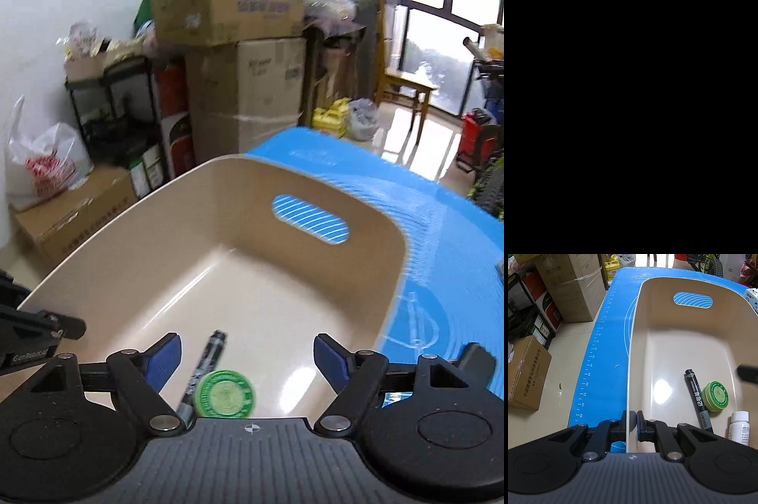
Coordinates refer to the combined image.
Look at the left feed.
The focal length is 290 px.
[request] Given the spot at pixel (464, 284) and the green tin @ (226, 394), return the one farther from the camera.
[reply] the spot at pixel (464, 284)
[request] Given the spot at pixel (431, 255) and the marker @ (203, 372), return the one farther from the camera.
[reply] the spot at pixel (431, 255)
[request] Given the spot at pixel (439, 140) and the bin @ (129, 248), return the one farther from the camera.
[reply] the spot at pixel (439, 140)
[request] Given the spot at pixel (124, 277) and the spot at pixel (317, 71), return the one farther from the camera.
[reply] the spot at pixel (317, 71)
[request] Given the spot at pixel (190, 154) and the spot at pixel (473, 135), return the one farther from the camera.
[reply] the spot at pixel (473, 135)
